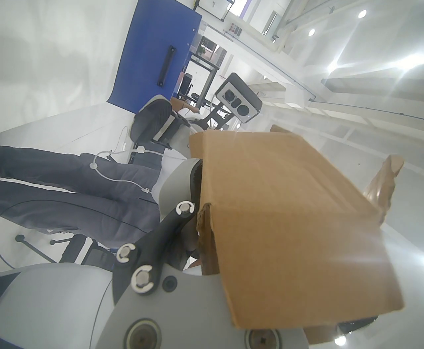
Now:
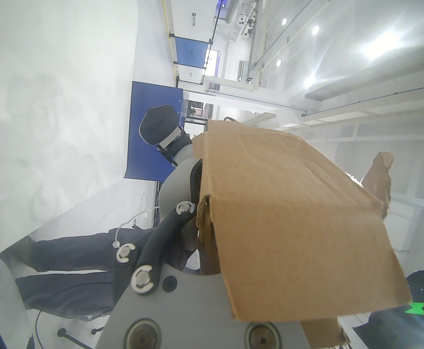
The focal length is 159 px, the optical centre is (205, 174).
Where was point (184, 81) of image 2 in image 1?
[203, 9]
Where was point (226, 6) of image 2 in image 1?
out of view
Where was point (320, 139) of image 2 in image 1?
[315, 130]
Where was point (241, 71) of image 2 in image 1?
[270, 23]
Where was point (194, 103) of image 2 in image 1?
[207, 41]
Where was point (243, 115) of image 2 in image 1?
[253, 76]
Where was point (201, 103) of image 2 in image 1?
[214, 45]
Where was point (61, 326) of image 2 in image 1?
[20, 232]
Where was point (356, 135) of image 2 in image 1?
[347, 138]
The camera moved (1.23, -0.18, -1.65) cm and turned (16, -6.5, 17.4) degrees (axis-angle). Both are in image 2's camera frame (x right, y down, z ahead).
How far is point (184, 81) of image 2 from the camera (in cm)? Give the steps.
Same point in image 1: (203, 9)
Lens distortion: too large to triangulate
Depth ≈ 567.1 cm
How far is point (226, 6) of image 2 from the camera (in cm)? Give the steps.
Same point in image 1: out of view, so can't triangulate
Depth ≈ 457.3 cm
